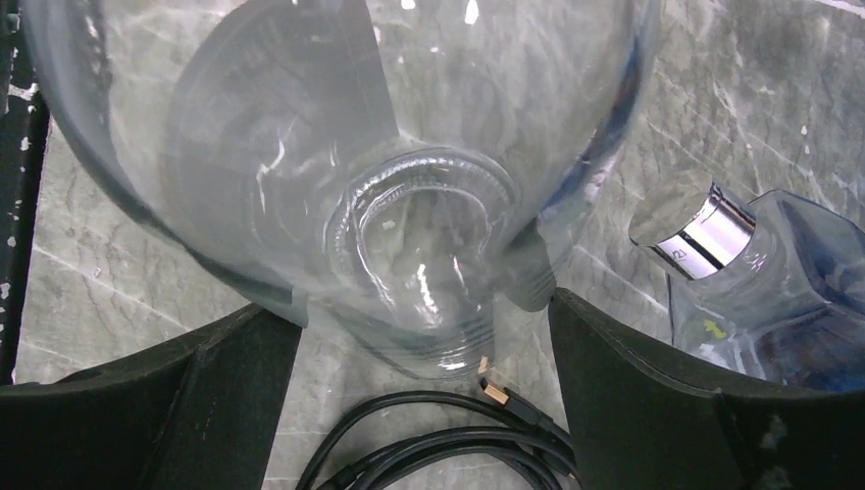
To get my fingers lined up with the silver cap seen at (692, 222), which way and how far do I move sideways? My estimate is 8.5 cm right.
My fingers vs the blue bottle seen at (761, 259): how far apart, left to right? Best guess: 11.1 cm right.
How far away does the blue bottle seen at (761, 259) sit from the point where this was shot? Roughly 14.4 cm from the viewpoint.
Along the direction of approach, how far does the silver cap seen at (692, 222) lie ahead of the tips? 1.3 cm along the approach axis.
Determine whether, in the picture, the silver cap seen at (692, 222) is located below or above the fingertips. In the picture, the silver cap seen at (692, 222) is above the fingertips.
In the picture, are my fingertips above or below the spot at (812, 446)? The fingertips appear above the spot at (812, 446) in the picture.
